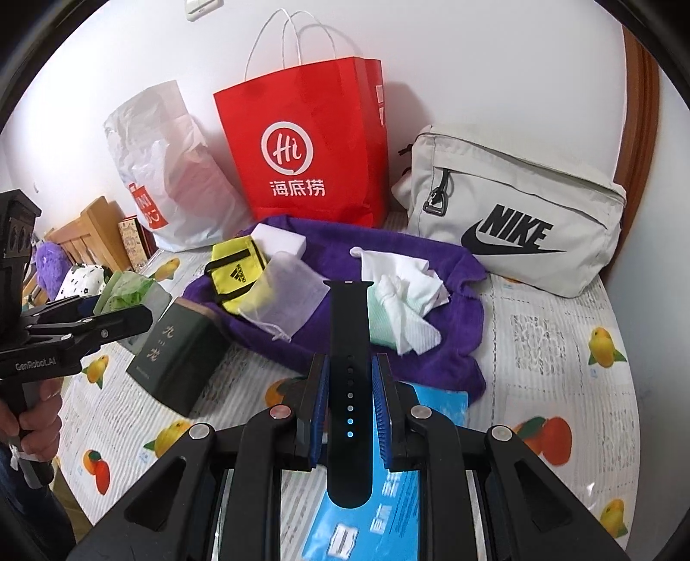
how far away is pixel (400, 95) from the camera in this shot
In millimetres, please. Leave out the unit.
337
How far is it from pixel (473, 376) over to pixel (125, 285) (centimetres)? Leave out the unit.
30.8
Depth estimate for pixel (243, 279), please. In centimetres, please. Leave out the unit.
33.0
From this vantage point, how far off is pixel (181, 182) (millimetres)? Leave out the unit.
341
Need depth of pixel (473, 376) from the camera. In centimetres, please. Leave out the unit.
22.4
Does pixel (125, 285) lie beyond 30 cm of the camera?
nope
